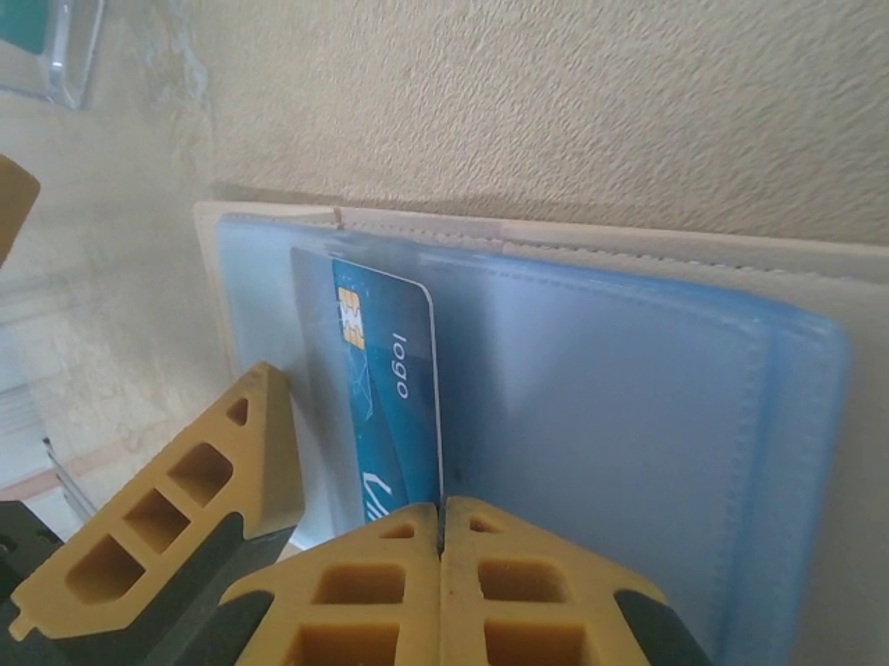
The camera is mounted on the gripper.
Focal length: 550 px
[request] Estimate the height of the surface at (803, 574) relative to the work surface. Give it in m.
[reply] around 0.000m
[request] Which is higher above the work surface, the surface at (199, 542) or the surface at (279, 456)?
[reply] the surface at (199, 542)
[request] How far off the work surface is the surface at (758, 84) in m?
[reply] around 0.000m
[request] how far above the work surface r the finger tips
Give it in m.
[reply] around 0.017m
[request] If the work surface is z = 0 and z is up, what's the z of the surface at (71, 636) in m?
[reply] around 0.067m
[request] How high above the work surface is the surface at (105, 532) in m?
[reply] around 0.056m
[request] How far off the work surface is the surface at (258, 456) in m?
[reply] around 0.027m
